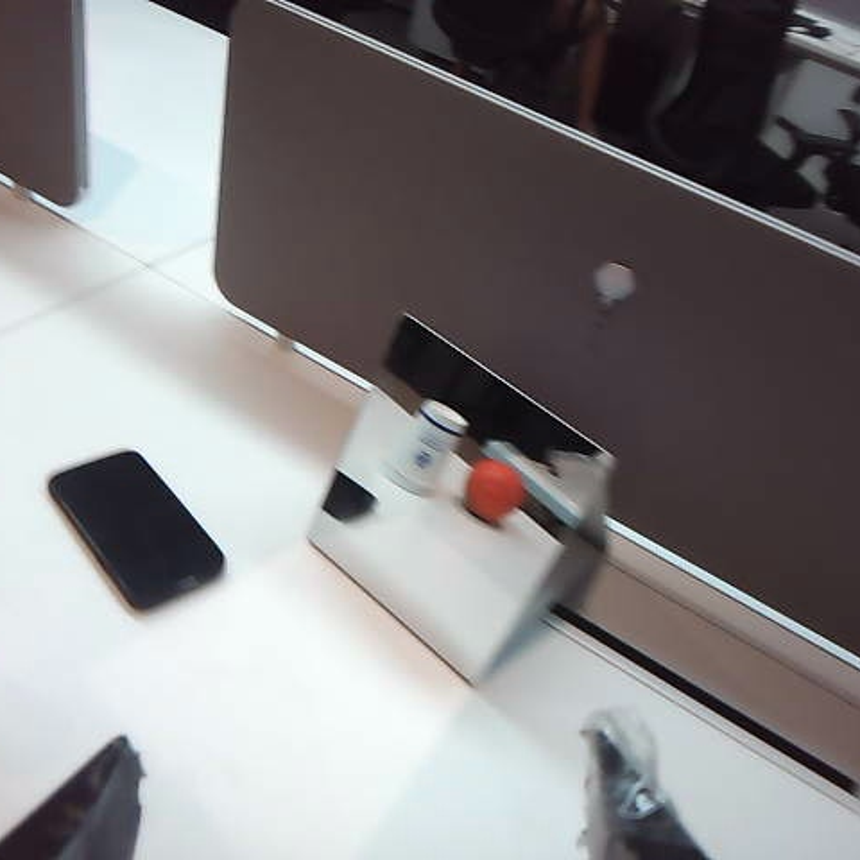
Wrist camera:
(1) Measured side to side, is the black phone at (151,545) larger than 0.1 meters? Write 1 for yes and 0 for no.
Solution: 0
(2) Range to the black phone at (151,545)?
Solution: Around 66.0 centimeters.
